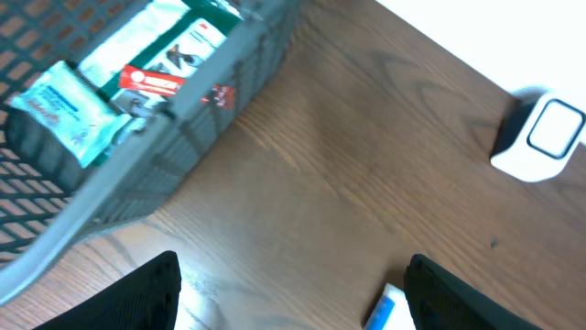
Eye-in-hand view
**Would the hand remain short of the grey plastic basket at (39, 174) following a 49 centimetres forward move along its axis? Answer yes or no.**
No

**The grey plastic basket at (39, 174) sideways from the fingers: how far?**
Left 32.7 centimetres

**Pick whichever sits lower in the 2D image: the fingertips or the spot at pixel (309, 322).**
The spot at pixel (309, 322)

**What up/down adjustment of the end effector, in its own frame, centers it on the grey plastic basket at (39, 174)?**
Down 10.4 centimetres

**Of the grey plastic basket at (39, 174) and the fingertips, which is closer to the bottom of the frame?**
The fingertips

